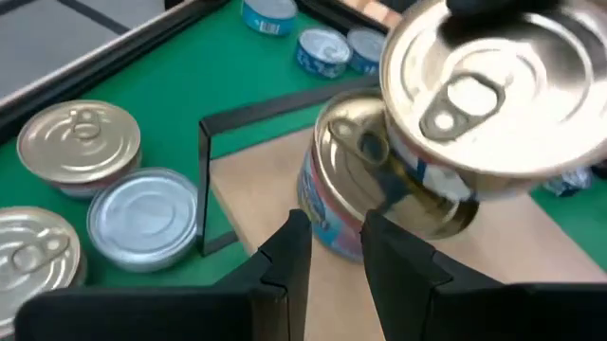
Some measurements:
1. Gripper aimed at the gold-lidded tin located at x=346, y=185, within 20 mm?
Yes
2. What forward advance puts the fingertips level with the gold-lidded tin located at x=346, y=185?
Roughly 0.026 m ahead of the tips.
